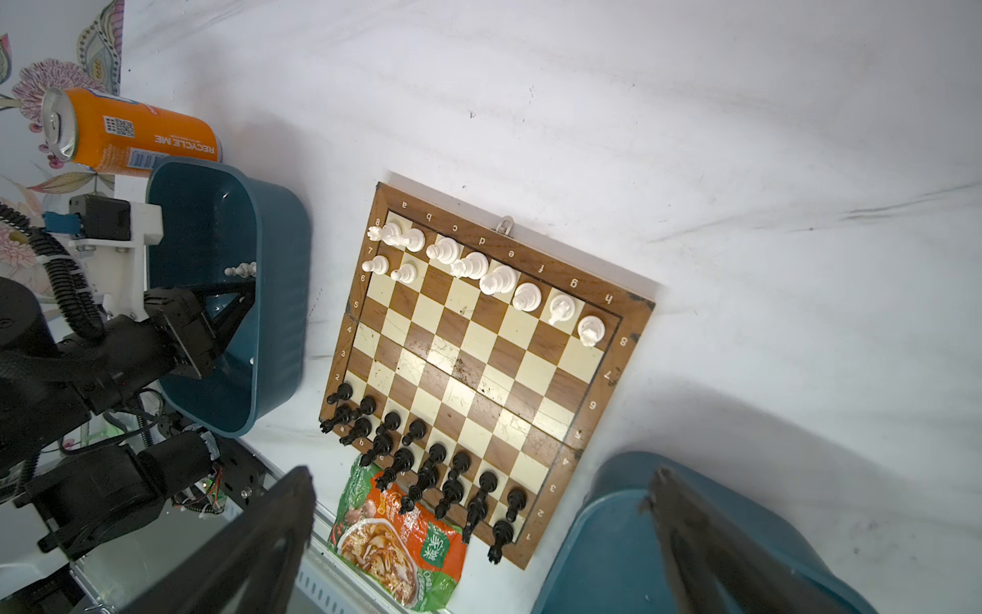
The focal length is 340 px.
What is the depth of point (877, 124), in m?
0.193
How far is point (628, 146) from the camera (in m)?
0.239
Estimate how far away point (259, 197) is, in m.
0.291
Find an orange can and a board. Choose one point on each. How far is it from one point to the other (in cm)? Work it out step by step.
Orange can: at (138, 138), depth: about 31.4 cm
Board: at (467, 366), depth: about 28.9 cm
Difference in the image plane: about 35.6 cm
Depth difference = 31.4 - 28.9 = 2.5 cm
Total distance = sqrt(difference in the image plane^2 + depth difference^2) = sqrt(35.6^2 + 2.5^2) = 35.7 cm
